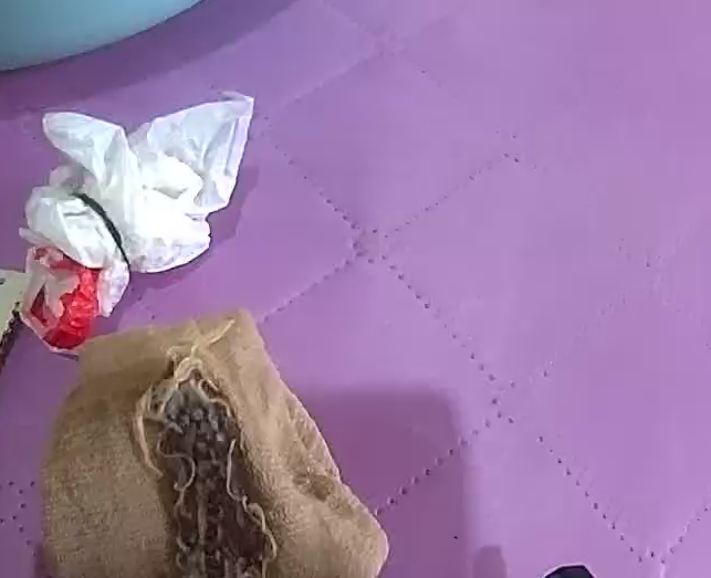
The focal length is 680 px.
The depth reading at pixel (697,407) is 0.174 metres.
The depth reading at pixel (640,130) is 0.220 metres.
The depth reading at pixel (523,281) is 0.189 metres.
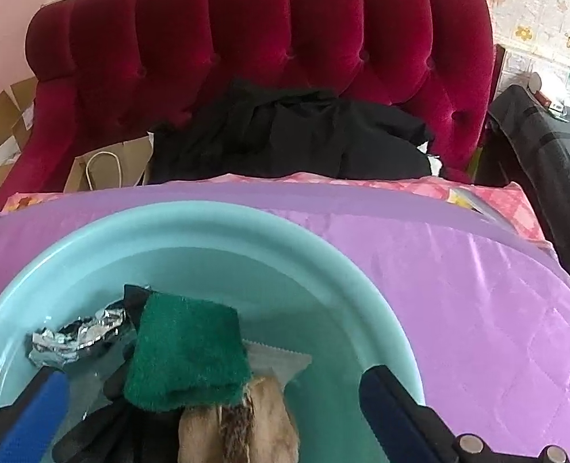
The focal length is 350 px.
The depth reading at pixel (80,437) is 0.144 metres.
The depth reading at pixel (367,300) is 0.180 metres.
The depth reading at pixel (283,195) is 0.349 metres.
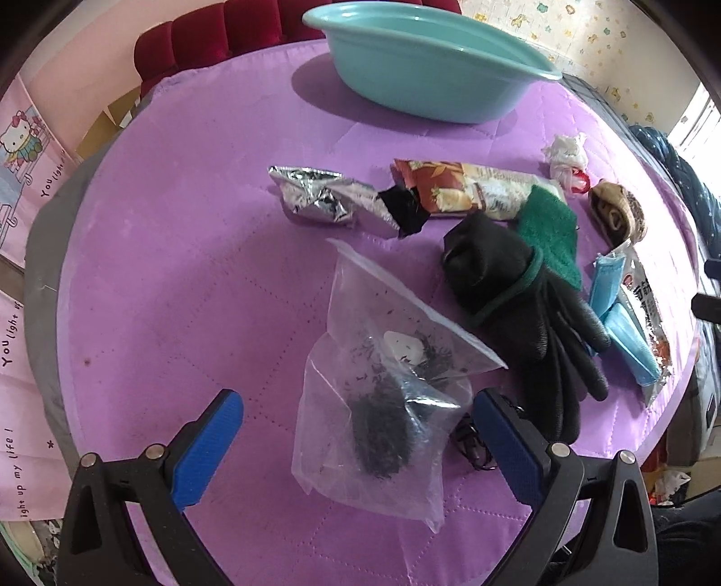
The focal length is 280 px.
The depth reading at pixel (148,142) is 0.195 metres.
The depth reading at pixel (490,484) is 0.120 metres.
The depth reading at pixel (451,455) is 0.126 metres.
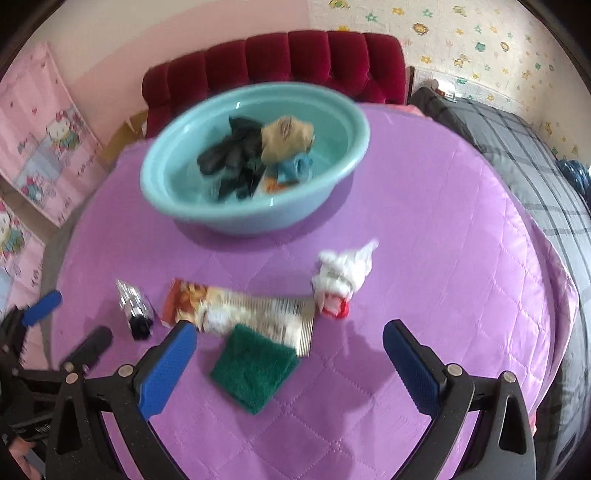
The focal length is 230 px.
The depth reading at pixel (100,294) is 0.241 metres.
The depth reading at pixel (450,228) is 0.230 metres.
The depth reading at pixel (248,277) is 0.240 metres.
